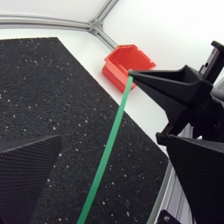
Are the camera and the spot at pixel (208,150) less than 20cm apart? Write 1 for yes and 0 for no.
1

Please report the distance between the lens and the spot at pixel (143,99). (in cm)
70.6cm.

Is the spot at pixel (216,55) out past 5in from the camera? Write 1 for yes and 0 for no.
1

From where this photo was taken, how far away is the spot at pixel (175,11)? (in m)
0.664m.

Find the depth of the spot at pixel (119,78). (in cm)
56.7cm.

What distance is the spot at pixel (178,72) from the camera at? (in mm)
202mm.

